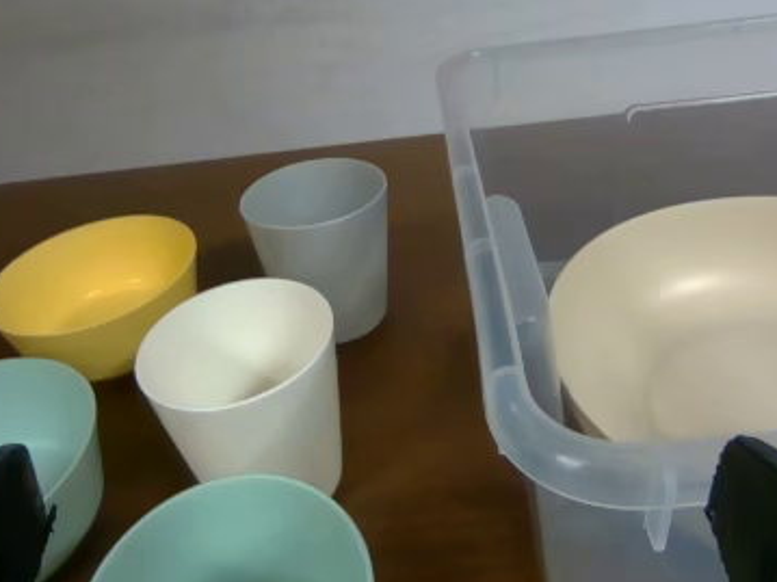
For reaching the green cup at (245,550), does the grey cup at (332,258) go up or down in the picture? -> down
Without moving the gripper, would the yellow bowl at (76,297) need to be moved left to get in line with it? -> No
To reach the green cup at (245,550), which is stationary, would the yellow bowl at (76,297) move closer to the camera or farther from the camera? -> closer
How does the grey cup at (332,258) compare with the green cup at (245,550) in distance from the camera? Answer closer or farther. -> farther
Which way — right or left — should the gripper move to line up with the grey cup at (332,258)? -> left
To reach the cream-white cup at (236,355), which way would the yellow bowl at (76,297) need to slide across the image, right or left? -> right
